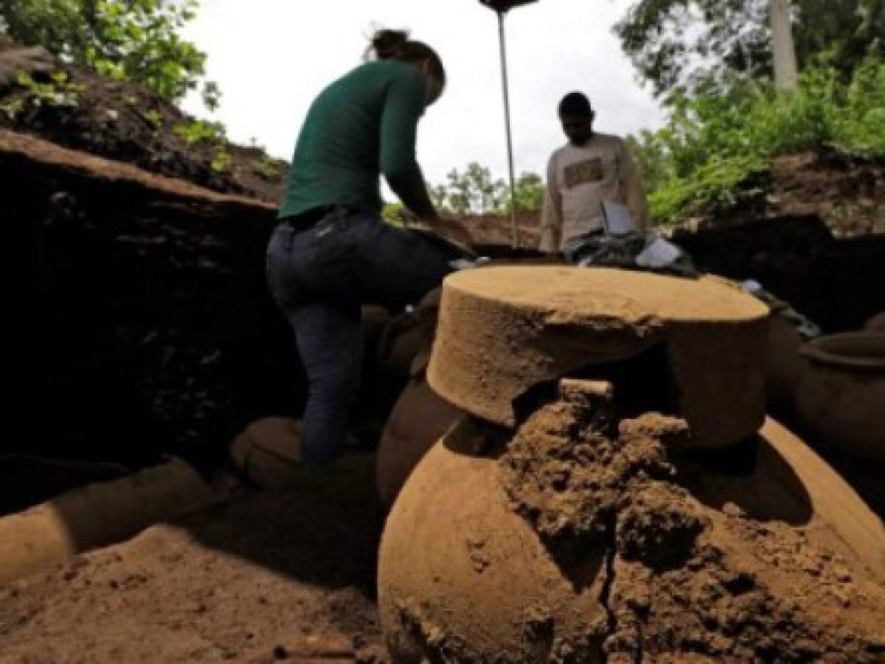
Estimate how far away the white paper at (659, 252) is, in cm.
268.9
